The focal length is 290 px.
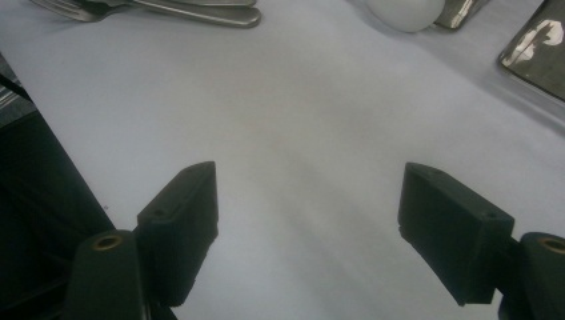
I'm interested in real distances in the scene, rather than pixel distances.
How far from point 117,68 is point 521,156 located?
0.293 metres

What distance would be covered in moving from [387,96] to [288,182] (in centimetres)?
9.2

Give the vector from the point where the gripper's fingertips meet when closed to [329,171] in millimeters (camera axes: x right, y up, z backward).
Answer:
(21, -1, -71)

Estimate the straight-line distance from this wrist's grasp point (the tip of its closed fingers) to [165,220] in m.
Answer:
0.059

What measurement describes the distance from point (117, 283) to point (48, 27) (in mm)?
302

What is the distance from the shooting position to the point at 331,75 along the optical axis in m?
0.211

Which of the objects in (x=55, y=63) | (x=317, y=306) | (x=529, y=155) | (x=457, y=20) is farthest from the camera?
(x=55, y=63)

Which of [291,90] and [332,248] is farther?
[291,90]

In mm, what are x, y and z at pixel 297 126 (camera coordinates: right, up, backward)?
(11, 23, -198)

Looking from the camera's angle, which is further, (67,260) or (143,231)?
(67,260)

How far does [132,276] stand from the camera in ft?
0.178

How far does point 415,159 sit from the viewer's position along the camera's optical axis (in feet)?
0.598

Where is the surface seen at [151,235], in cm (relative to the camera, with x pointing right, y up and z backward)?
(-3.0, -1.7, -6.5)

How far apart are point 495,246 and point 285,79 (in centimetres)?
17.4

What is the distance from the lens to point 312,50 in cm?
22.1

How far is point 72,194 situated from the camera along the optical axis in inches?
9.22

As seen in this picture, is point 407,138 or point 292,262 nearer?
point 292,262

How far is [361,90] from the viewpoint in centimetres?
20.5

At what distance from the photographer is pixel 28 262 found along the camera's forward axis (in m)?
0.210

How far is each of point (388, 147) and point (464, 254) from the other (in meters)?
0.124

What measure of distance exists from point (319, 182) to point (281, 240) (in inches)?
1.67

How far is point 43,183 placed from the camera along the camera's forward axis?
24.0 centimetres

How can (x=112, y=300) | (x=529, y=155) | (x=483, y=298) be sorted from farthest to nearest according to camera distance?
1. (x=529, y=155)
2. (x=483, y=298)
3. (x=112, y=300)

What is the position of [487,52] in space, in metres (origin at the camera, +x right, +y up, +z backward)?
(0.148, 0.078, -0.208)

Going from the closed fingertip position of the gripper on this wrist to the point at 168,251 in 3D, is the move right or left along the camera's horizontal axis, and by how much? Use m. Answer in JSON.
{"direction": "left", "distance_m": 0.035}

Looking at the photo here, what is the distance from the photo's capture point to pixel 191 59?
228 mm

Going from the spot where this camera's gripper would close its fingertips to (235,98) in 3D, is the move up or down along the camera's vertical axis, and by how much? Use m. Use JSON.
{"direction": "up", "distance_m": 0.052}
